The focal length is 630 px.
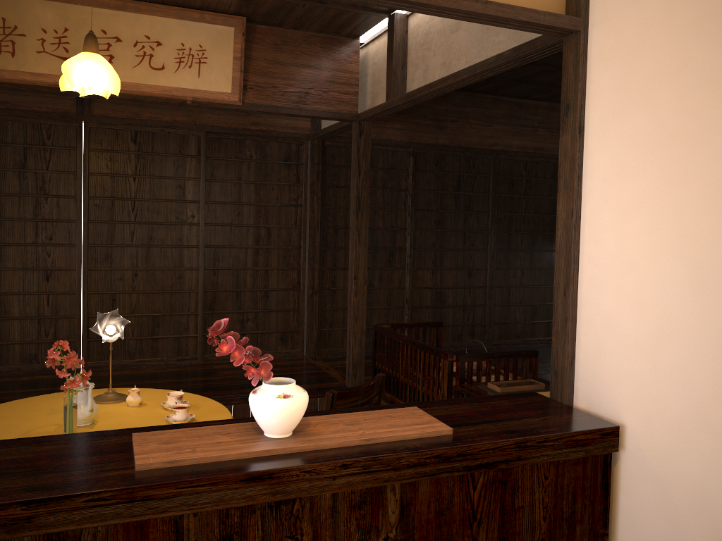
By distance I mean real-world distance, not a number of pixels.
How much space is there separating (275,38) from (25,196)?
7.67 ft

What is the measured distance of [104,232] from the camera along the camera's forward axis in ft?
16.7

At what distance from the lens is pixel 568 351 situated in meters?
2.48

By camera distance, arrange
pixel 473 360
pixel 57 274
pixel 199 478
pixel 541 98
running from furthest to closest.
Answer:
pixel 541 98
pixel 57 274
pixel 473 360
pixel 199 478

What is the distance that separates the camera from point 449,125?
20.4 ft

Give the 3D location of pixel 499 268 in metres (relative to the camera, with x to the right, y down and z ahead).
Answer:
(1.45, 0.17, 6.52)

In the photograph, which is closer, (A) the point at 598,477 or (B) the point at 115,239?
(A) the point at 598,477

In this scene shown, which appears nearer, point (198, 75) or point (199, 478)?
point (199, 478)

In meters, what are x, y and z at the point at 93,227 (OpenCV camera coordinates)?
(-2.17, -0.20, 5.06)

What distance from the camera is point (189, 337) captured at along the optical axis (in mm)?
5386

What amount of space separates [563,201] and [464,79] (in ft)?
3.49

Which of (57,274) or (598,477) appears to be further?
(57,274)

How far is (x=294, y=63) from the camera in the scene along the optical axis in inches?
174

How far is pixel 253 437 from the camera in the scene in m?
1.95

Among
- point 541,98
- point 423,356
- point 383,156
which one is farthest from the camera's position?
point 541,98

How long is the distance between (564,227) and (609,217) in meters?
0.21

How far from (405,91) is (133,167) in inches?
96.1

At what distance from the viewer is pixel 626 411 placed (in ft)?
7.37

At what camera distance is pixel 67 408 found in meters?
2.70

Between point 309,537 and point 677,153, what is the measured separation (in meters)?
1.68

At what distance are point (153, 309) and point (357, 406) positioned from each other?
3.04 meters

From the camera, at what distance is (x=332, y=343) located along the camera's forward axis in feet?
19.5

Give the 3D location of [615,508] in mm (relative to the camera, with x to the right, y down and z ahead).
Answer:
(932, 942, 2293)
